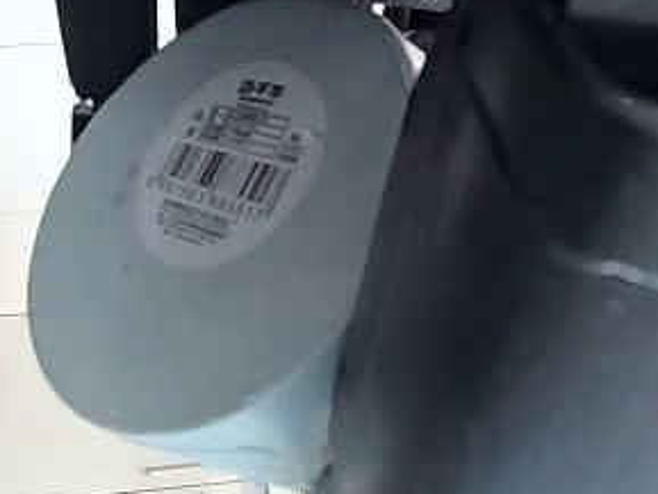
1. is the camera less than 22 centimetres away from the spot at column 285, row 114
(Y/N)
Y.
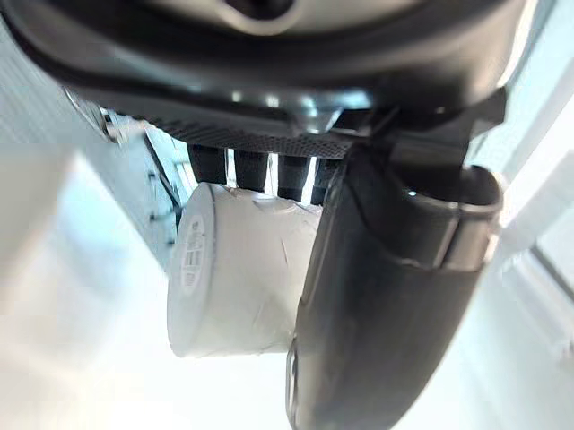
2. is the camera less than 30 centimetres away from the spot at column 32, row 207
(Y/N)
Y.
